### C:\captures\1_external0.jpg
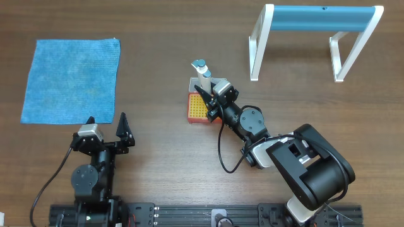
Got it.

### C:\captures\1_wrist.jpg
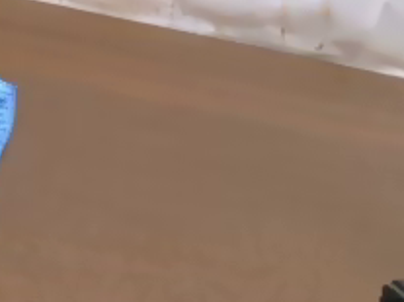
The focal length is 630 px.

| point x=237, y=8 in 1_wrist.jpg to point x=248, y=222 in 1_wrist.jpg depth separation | 21.0 centimetres |
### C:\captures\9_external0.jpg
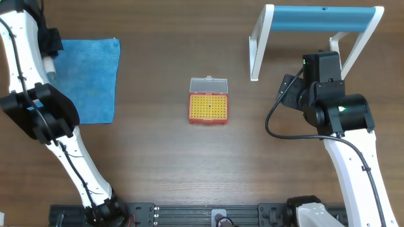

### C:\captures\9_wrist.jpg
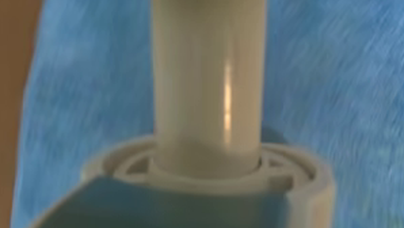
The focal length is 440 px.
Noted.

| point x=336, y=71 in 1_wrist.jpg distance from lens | 64.4 centimetres |
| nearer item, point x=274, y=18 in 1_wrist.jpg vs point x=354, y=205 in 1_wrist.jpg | point x=354, y=205 in 1_wrist.jpg |
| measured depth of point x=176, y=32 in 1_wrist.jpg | 61.6 centimetres |
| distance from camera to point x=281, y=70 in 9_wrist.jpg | 19.7 centimetres |
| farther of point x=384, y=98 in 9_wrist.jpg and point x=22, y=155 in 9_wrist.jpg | point x=22, y=155 in 9_wrist.jpg |
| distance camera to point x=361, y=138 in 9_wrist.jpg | 19.5 centimetres |
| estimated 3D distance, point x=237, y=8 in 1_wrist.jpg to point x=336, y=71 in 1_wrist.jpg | 11.4 centimetres |
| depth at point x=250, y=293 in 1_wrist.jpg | 36.4 centimetres |
